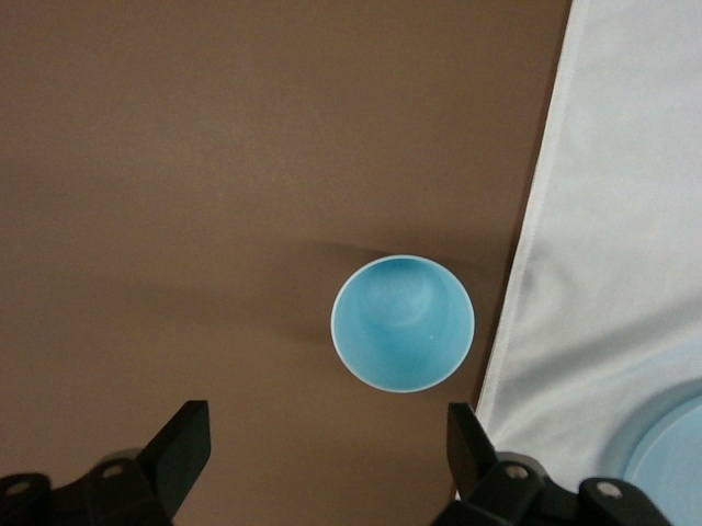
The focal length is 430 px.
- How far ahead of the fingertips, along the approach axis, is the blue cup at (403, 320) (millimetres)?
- About 150 mm.
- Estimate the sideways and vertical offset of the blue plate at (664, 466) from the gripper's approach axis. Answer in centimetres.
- 24.4 cm to the right and 10.1 cm down.
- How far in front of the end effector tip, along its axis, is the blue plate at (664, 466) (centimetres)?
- About 14.7 cm.
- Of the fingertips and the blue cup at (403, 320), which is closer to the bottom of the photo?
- The fingertips.
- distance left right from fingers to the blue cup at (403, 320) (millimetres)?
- 46 mm to the right.
